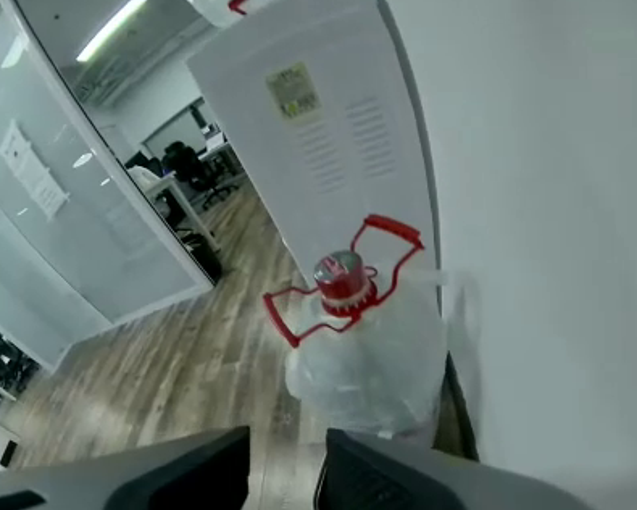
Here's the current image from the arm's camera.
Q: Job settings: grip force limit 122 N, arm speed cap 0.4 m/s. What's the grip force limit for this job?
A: 122 N
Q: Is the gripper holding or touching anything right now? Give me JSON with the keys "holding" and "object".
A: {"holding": false, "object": null}
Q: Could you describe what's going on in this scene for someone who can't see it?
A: The view looks into an office from a tilted angle, with a tall white appliance beside a plain wall and a large translucent water-jug-like container with red handles in front of it. To the left, a glass partition stands near desks and dark office chairs. Two dark gripper tips show at the bottom edge.
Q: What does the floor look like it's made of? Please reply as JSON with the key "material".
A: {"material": "wood or wood-look planks"}
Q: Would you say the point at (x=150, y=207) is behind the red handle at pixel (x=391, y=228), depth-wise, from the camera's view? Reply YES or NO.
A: YES.
